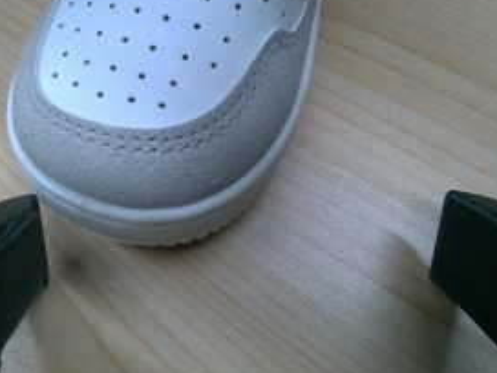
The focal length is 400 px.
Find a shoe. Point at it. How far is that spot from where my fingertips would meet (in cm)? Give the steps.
Where the fingertips would meet: pixel (235, 207), depth ≈ 11.2 cm
Shoe: pixel (158, 94), depth ≈ 8.3 cm
Ahead = object depth - fingertip depth = 8.3 - 11.2 = -2.9 cm
Right of the fingertips ≈ -1.8 cm
Down from the fingertips ≈ -2.6 cm
Straight-line distance = √(ahead² + right² + down²) = √((-2.9)² + (-1.8)² + (-2.6)²) = 4.3 cm
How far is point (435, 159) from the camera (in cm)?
11.8
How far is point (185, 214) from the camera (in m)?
0.09
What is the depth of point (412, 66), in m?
0.13
